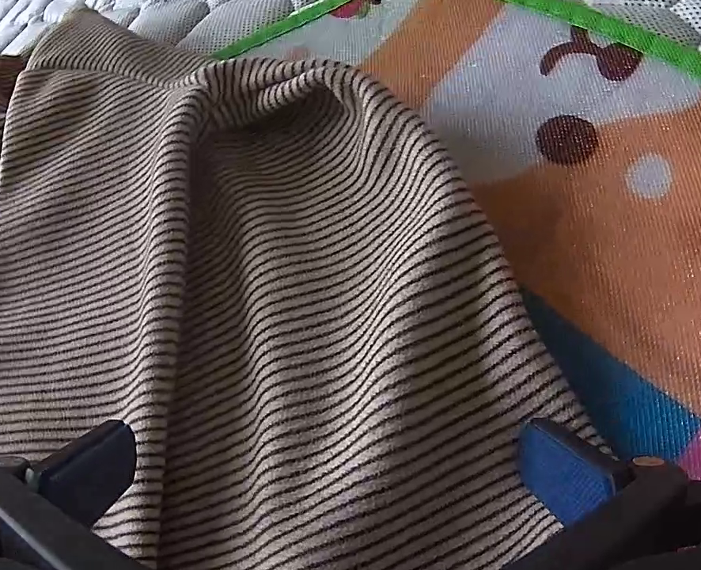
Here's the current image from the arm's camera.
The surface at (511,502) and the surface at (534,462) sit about 2 cm from each other.
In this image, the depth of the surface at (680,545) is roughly 8 cm.
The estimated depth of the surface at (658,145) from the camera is 16 cm.
